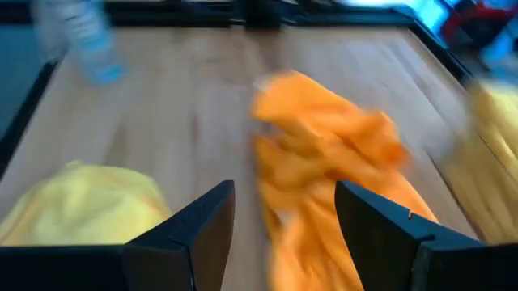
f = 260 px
I'm the arm. In my wrist camera, how far is the yellow towel @ (x=95, y=205) above or below where I'm pointing?
A. down 0.085 m B. up 0.085 m
-> A. down 0.085 m
Where is the orange towel @ (x=333, y=144) left-right relative to the gripper fingers, and how far?
A. left 0.063 m B. right 0.063 m
-> B. right 0.063 m
What lateral offset separates the yellow towel @ (x=95, y=205) from the gripper's fingertips?
A. right 0.169 m B. left 0.169 m
-> B. left 0.169 m
